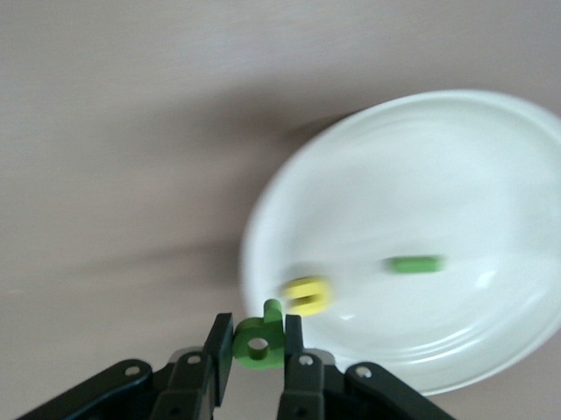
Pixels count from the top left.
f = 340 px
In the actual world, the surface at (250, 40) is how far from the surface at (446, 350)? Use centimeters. 23.2 cm.
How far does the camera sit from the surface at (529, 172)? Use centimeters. 18.7 cm.
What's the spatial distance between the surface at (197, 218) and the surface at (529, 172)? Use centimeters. 19.2 cm.
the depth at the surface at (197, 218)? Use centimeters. 20.7 cm.
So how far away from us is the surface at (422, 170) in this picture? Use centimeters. 19.1 cm.
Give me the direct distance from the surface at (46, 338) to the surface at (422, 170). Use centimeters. 28.0 cm.
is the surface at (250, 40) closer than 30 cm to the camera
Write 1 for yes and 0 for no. 1
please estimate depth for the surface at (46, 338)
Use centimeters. 24.3 cm.
